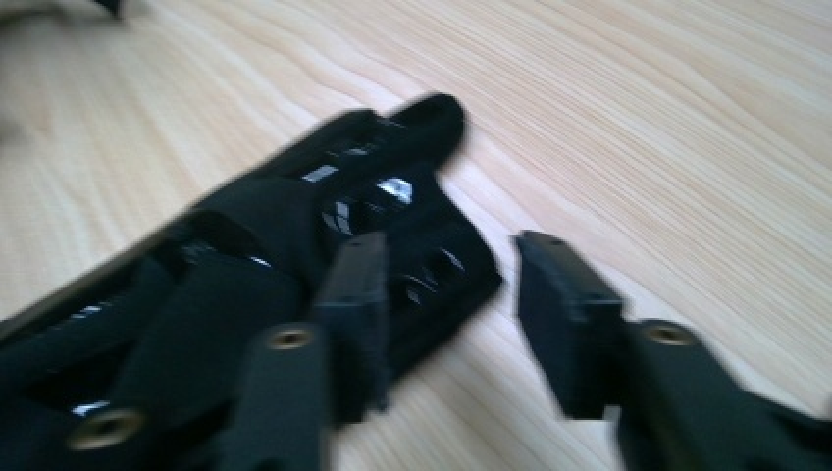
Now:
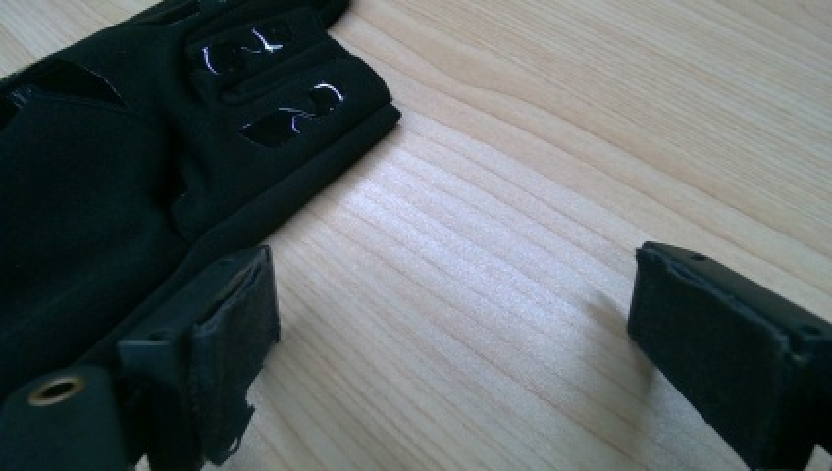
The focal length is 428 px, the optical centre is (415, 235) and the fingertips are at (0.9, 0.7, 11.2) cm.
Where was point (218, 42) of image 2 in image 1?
[348, 197]
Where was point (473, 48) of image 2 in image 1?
[579, 208]
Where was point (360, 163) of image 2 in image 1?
[465, 327]
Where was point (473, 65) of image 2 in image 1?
[577, 227]
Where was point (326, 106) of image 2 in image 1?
[441, 274]
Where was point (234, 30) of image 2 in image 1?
[362, 185]
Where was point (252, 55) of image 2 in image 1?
[377, 212]
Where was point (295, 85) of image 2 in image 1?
[415, 249]
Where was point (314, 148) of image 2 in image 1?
[427, 313]
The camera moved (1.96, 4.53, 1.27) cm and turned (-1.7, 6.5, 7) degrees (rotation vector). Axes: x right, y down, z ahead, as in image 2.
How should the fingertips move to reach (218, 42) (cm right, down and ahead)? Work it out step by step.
Same point in image 1: (348, 197)
Lens distortion: small
With the camera's turn undone = (348, 197) rotated by (1.7, -6.5, -7) degrees = (292, 195)
Parallax in y = 195 - 42 = 153 px
Pixels from centre = 195 - 235 = -40 px
Depth = (focal length * move down - pixels from centre * move ahead) / parallax = (428 * 4.53 - (-40) * 1.27) / 153 = (1938.84 - (-50.8)) / 153 = 1989.64 / 153 = 13.0 cm
Right of the camera = (x - centre x) * depth / focal length = (218 - 415) * 13.0 / 428 = -6.0 cm
Down from the camera = (y - centre y) * depth / focal length = (42 - 235) * 13.0 / 428 = -5.9 cm
From the fingertips = (right, down, depth) - fingertips = (-6.0, -5.9, 13.0) - (0.9, 0.7, 11.2) = (-6.9, -6.6, 1.8) cm
Between the fingers? no
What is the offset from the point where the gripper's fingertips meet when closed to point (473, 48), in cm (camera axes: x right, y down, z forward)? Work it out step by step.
Same point in image 1: (579, 208)
Lens distortion: small
With the camera's turn undone = (579, 208) rotated by (1.7, -6.5, -7) degrees = (521, 180)
Parallax in y = 180 - 48 = 132 px
Pixels from centre = 180 - 235 = -55 px
Depth = (focal length * move down - pixels from centre * move ahead) / parallax = (428 * 4.53 - (-55) * 1.27) / 132 = (1938.84 - (-69.85)) / 132 = 2008.69 / 132 = 15.2 cm
Right of the camera = (x - centre x) * depth / focal length = (473 - 415) * 15.2 / 428 = 2.1 cm
Down from the camera = (y - centre y) * depth / focal length = (48 - 235) * 15.2 / 428 = -6.6 cm
From the fingertips = (right, down, depth) - fingertips = (2.1, -6.6, 15.2) - (0.9, 0.7, 11.2) = (1.2, -7.3, 4.0) cm
Between the fingers? no
